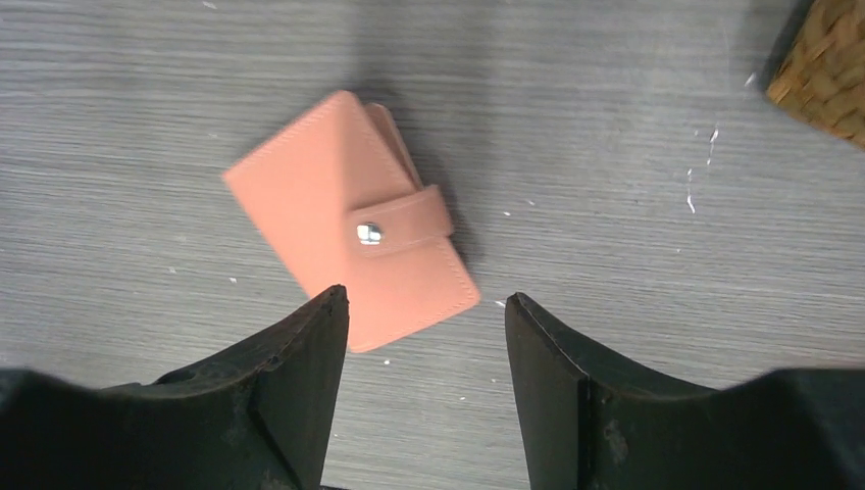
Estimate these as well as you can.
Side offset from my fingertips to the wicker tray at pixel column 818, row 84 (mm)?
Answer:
Should be 122 millimeters to the right.
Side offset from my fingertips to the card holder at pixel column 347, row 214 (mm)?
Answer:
Should be 34 millimeters to the left.
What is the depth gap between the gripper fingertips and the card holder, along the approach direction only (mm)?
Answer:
That'd be 46 millimeters.
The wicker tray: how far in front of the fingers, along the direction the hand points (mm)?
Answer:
About 44 millimeters.
